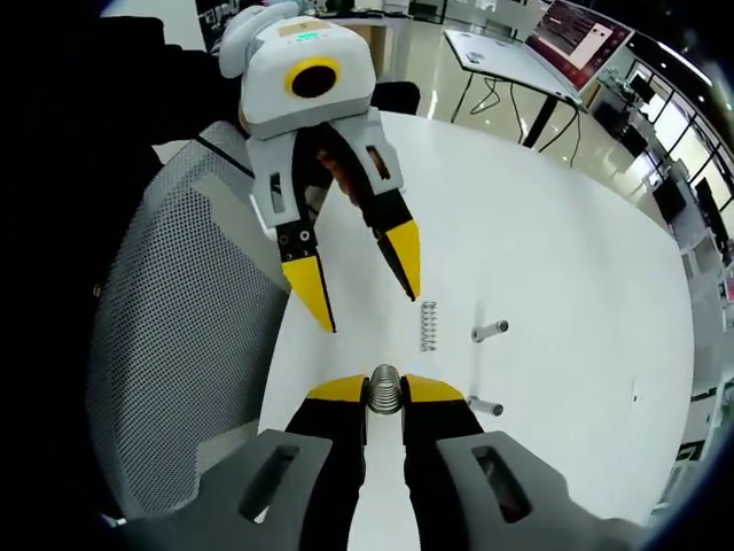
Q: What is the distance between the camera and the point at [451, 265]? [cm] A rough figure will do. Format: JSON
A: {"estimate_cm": 28}
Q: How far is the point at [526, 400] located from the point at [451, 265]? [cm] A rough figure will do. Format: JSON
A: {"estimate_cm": 19}
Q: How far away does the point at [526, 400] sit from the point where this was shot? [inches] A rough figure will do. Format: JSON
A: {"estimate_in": 8}
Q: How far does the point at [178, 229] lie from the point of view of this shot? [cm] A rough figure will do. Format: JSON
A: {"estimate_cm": 16}
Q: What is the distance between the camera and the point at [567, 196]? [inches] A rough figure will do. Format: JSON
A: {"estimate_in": 14}
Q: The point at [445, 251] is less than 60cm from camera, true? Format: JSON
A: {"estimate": true}
